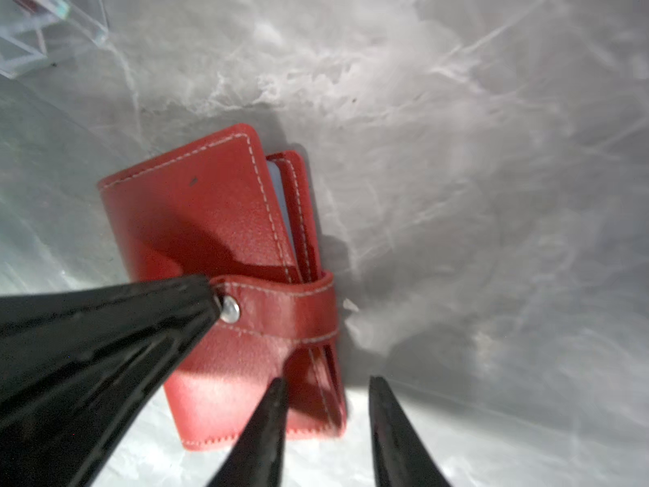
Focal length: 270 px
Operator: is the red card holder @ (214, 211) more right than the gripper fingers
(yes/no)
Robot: no
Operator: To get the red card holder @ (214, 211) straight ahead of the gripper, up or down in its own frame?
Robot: up
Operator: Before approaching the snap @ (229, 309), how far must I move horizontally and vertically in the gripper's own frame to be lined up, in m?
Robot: 0.031 left; 0.025 up
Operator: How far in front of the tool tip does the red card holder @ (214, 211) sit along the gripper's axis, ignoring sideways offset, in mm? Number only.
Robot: 23
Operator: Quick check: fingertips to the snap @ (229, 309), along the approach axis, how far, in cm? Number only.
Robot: 1.1
